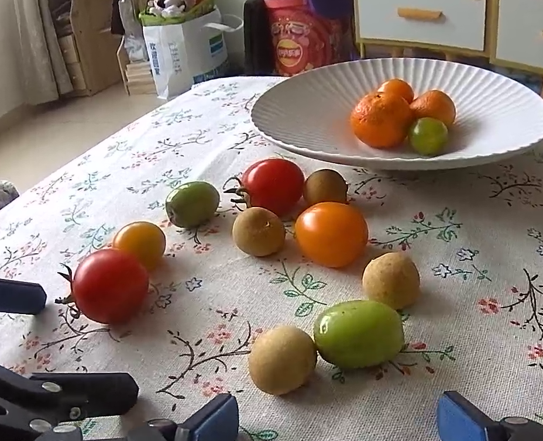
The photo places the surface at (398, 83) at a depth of 12 in.
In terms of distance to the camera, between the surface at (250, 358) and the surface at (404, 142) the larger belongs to the surface at (404, 142).
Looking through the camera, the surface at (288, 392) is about 6 in away.
